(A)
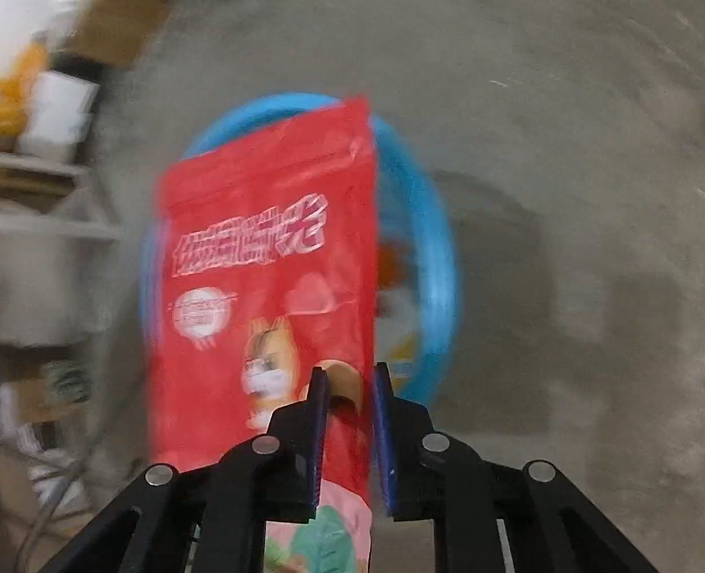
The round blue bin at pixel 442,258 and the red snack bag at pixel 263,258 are 71 mm apart.
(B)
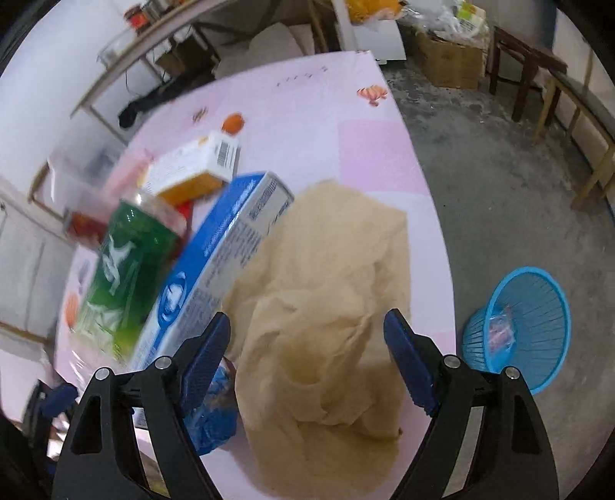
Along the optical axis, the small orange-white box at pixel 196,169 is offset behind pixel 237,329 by 61 mm.
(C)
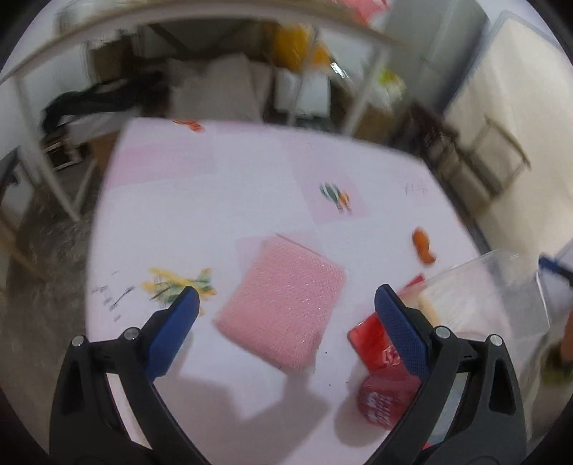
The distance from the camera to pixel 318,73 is 1215 mm.
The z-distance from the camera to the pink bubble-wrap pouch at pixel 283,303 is 180 mm.
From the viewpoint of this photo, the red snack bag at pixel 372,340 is 186 mm away.
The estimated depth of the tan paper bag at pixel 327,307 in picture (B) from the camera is 120 mm.
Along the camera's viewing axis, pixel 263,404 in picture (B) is 96 mm out.
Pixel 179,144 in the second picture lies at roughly 314 mm from the camera.
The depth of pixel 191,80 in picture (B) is 766 mm.
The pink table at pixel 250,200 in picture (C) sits 263 mm from the camera.
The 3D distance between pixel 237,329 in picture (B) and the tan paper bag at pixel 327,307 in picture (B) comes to 59 mm.
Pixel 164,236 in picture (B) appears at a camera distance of 166 mm.
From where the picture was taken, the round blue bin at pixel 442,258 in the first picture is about 125 mm away.
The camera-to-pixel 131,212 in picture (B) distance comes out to 147 mm.
